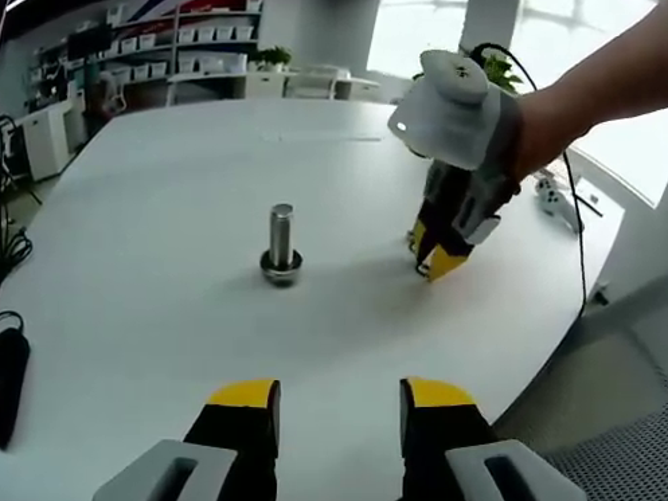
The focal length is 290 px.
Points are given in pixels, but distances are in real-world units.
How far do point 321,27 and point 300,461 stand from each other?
5.718m

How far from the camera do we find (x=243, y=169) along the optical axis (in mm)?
432

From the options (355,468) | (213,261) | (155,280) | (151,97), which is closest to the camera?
(355,468)

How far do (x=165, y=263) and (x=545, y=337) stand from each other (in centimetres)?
39.8

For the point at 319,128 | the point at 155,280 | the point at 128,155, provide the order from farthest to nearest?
the point at 319,128 > the point at 128,155 > the point at 155,280

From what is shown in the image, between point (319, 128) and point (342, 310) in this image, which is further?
point (319, 128)

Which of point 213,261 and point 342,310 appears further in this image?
point 213,261

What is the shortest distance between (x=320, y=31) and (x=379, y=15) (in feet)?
3.674

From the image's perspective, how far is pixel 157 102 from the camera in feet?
12.397

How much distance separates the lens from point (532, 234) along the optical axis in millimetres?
421

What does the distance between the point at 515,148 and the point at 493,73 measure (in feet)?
3.079

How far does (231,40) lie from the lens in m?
3.966

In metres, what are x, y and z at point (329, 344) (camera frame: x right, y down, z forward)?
(-0.003, 0.070, 0.206)

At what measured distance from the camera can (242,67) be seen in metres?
2.763

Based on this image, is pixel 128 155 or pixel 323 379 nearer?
pixel 323 379

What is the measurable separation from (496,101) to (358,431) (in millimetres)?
230

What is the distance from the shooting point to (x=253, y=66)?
3014 mm

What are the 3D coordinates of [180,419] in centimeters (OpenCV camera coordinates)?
(-9.8, 10.7, 13.8)

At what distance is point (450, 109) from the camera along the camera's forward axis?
144 millimetres

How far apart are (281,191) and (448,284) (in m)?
0.248

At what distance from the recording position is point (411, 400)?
8.2cm

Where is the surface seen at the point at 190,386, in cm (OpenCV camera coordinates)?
(-9.7, 9.1, 15.9)

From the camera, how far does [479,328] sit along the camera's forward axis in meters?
0.236
